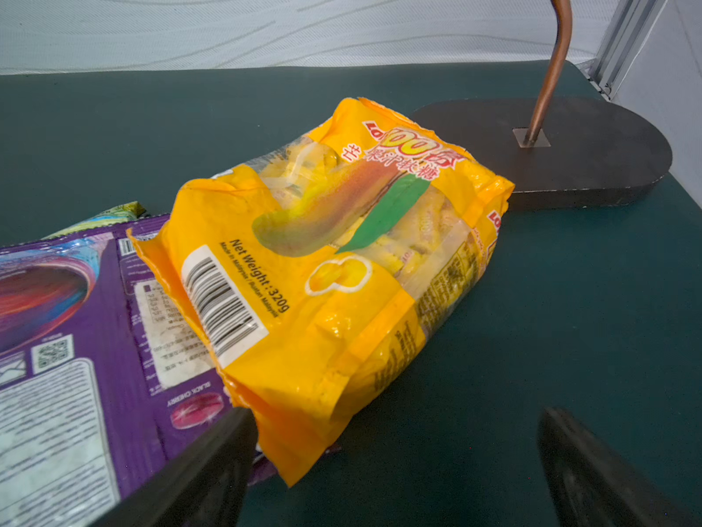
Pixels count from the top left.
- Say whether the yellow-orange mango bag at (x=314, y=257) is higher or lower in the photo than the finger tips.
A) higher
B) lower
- A
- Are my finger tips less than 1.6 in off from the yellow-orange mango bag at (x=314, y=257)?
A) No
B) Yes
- A
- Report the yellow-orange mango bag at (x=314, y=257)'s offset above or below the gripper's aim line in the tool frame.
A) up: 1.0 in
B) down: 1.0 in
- A
